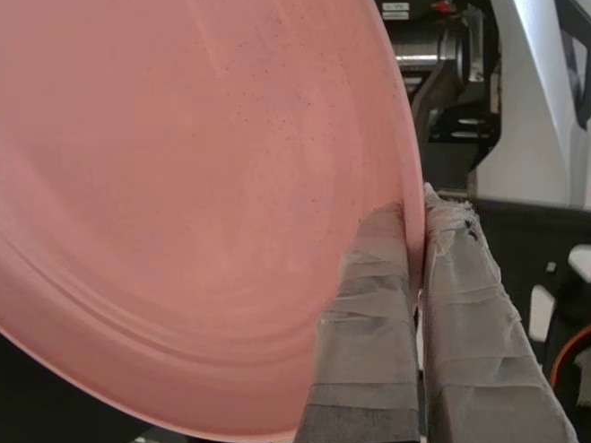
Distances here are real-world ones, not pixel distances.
Distance (the spot at pixel x=574, y=375, the spot at pixel x=465, y=71) = 75.2 cm
Distance (the spot at pixel x=115, y=289, the spot at pixel x=213, y=351) = 4.7 cm
Distance (the spot at pixel x=524, y=76, the spot at pixel x=540, y=190) = 19.1 cm
lens-to-spot at pixel x=213, y=351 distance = 21.6 cm
further back: the spot at pixel x=465, y=71 or the spot at pixel x=574, y=375 = the spot at pixel x=465, y=71
the spot at pixel x=115, y=289 vs the spot at pixel x=524, y=76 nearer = the spot at pixel x=115, y=289
depth reading for the spot at pixel x=177, y=325 = 22.4 cm
range to the spot at pixel x=540, y=190 = 90.3 cm
